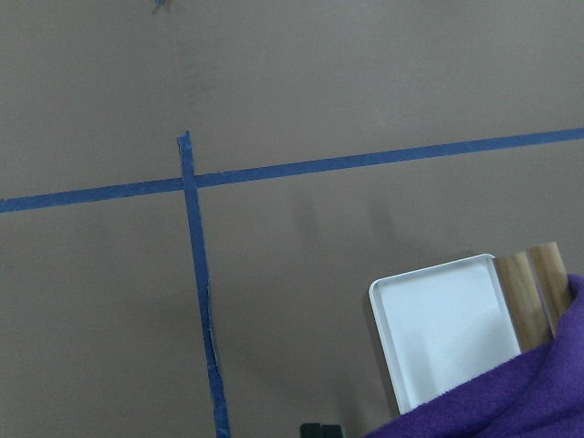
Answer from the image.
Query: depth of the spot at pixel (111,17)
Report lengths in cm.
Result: 35 centimeters
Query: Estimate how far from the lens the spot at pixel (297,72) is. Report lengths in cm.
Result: 35 centimeters
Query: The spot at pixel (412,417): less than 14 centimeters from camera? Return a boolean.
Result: False
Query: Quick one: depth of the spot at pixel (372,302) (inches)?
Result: 13 inches
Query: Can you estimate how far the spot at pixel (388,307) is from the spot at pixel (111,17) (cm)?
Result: 32 centimeters
